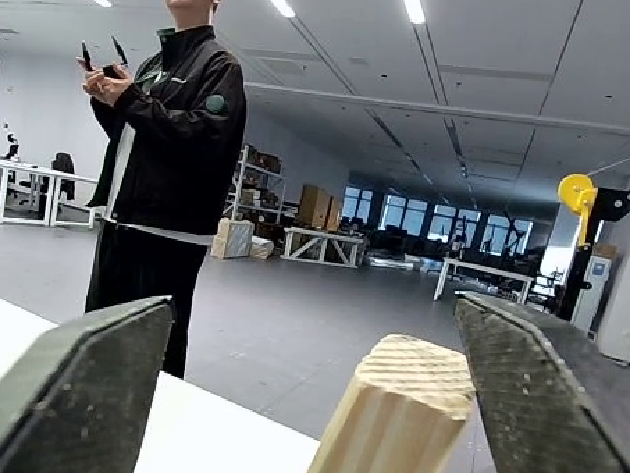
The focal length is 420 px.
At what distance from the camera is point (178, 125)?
3.500 ft

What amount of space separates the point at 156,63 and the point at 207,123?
301 millimetres

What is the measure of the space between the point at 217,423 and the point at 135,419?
0.395m

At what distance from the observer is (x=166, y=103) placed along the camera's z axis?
3.697ft

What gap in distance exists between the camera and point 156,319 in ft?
0.288

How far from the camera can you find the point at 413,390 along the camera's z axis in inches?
3.49

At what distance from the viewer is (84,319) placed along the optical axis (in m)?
0.070

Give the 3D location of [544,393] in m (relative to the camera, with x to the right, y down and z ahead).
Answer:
(0.034, 0.023, 0.062)

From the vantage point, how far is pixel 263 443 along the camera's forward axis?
410 mm

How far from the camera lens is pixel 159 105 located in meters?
1.061

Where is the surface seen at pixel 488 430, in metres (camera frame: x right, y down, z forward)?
(0.037, 0.041, 0.087)

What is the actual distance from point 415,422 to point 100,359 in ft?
0.201

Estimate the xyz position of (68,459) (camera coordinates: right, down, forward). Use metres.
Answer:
(-0.035, 0.032, 0.056)

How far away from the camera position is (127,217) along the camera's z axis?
111.2 cm

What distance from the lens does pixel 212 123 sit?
1106 mm
